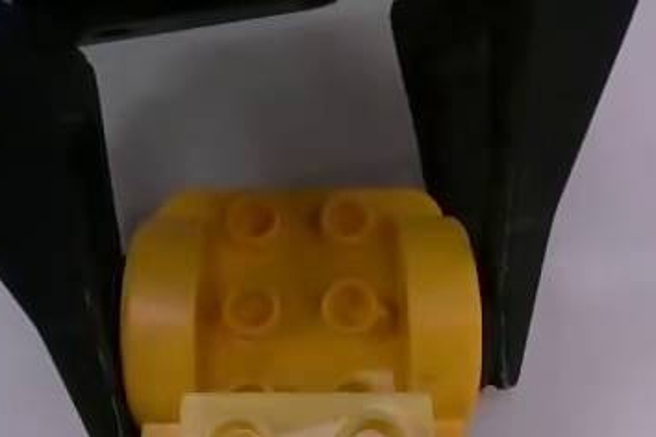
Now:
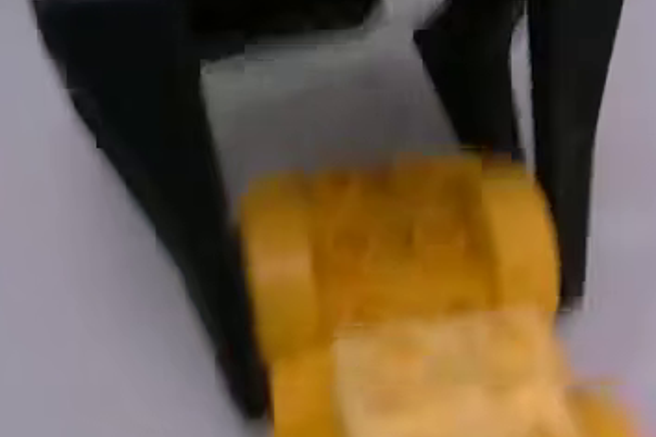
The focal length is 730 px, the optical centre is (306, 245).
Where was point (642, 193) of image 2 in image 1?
[637, 211]
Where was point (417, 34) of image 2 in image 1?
[392, 9]
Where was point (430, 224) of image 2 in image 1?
[356, 283]
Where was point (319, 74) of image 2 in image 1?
[292, 16]
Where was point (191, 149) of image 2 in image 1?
[54, 204]
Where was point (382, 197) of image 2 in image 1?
[306, 240]
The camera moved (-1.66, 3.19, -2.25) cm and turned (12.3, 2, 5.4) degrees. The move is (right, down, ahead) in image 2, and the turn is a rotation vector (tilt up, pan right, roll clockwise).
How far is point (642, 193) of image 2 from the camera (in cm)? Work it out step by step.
Same point in image 1: (637, 211)
Lens distortion: small
Without the rotation = (637, 211) rotated by (-12.3, -2, -5.4) degrees = (612, 338)
Disparity in y = 338 - 193 = 145 px
Pixels from centre = 338 - 245 = 93 px
Depth = (focal length · move down - pixels from centre · move ahead) / disparity = (730 · 3.19 - 93 · (-2.25)) / 145 = (2328.7 - (-209.25)) / 145 = 2537.95 / 145 = 17.5 cm
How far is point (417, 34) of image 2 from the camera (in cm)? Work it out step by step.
Same point in image 1: (392, 9)
Lens distortion: small
Without the rotation = (392, 9) rotated by (-12.3, -2, -5.4) degrees = (349, 168)
Disparity in y = 168 - 34 = 134 px
Pixels from centre = 168 - 245 = -77 px
Depth = (focal length · move down - pixels from centre · move ahead) / disparity = (730 · 3.19 - (-77) · (-2.25)) / 134 = (2328.7 - 173.25) / 134 = 2155.45 / 134 = 16.1 cm
